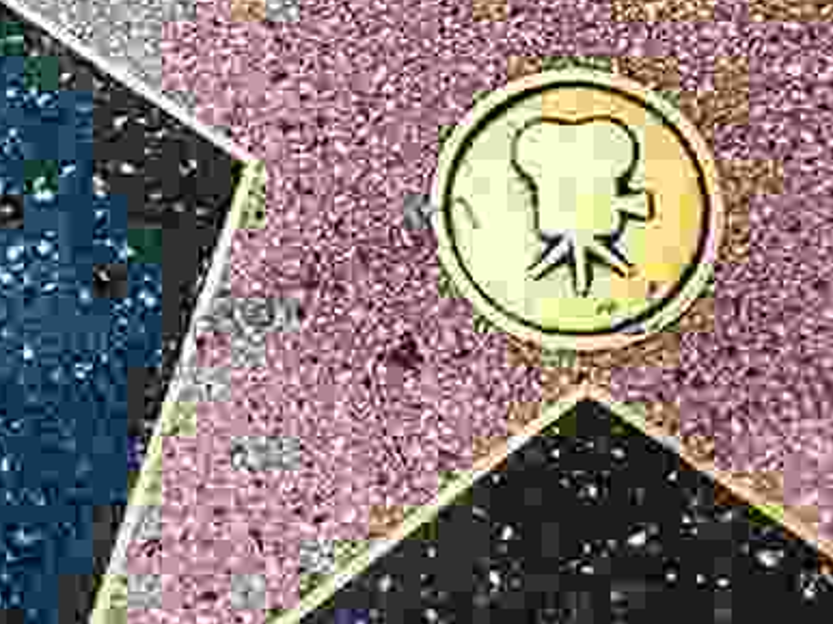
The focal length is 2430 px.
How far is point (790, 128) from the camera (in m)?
1.317
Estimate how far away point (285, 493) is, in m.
1.246
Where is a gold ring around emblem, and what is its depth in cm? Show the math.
Position in the image: (577, 210)
Edges: (441, 152), (711, 268)
Apparent span = √((711 - 441)² + (268 - 152)²) = 294 px
Real span ≈ 15.7 cm
Depth = focal length × real span / apparent span = 2430 × 15.7 / 294 = 129.8 cm
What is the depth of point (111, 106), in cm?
129.9
